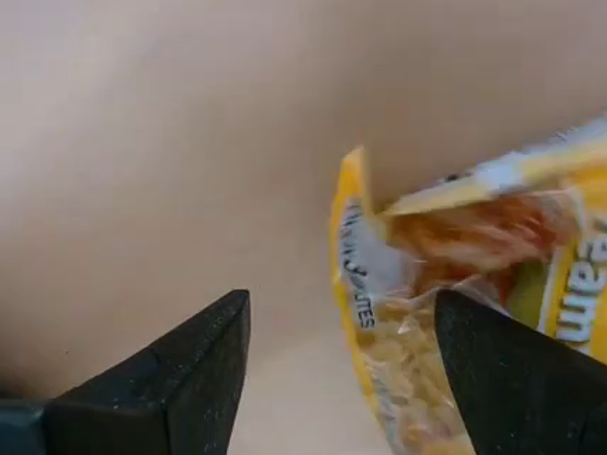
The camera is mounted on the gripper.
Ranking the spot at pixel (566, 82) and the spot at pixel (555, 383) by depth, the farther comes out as the spot at pixel (566, 82).
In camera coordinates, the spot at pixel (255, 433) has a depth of 18 cm.
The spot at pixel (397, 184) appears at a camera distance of 13 cm.
